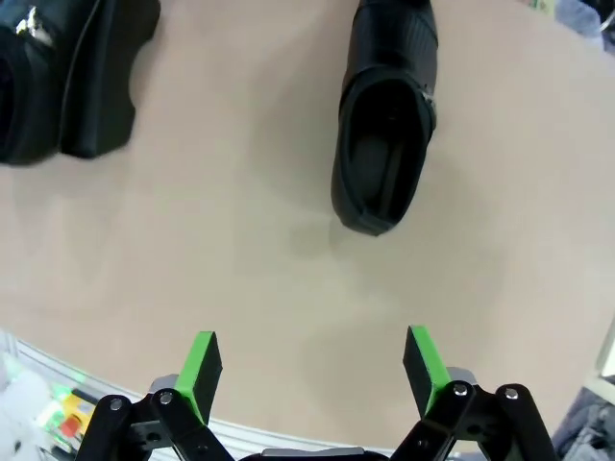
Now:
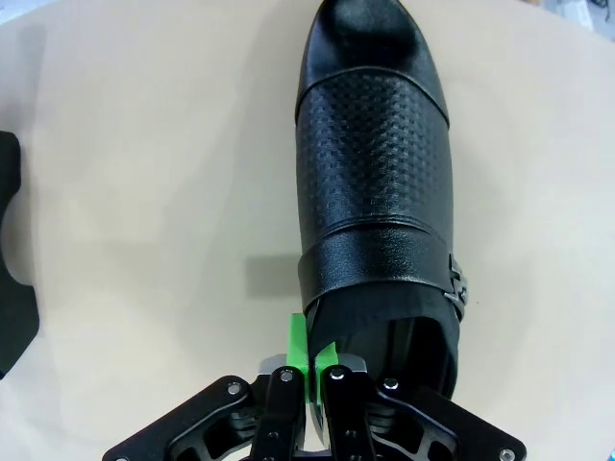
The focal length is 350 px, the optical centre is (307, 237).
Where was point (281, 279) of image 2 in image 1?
[327, 116]
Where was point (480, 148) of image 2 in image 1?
[457, 65]
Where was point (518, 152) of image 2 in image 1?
[481, 72]
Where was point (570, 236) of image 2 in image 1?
[520, 136]
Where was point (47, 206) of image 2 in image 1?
[174, 54]
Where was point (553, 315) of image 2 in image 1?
[509, 192]
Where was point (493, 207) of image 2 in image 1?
[463, 100]
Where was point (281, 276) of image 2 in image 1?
[327, 113]
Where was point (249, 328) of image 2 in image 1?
[299, 147]
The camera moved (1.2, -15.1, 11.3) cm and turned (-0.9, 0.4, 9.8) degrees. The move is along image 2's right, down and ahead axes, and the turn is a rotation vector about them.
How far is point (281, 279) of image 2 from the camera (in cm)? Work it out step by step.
Same point in image 1: (327, 116)
Lens distortion: small
Corrected for the turn = (327, 116) rotated by (0.9, -0.4, -9.8) degrees = (303, 108)
Shift in y = 108 - 279 = -171 px
Pixels from centre = 108 - 237 = -129 px
Depth = (focal length · move down - pixels from centre · move ahead) / shift = (350 · (-15.1) - (-129) · 11.3) / (-171) = (-5285 - (-1457.7)) / (-171) = -3827.3 / (-171) = 22.4 cm
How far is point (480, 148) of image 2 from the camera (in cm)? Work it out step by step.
Same point in image 1: (457, 65)
Lens distortion: too large to triangulate
Depth by eye ≈ 19.3 cm
